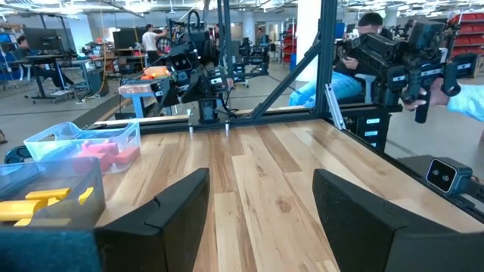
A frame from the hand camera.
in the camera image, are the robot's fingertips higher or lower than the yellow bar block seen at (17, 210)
higher
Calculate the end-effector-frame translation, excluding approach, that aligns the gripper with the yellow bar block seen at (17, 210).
34.7 cm to the left; 16.9 cm down
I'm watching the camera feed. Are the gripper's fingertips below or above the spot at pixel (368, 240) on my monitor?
above
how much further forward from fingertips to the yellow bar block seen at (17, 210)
20.4 cm
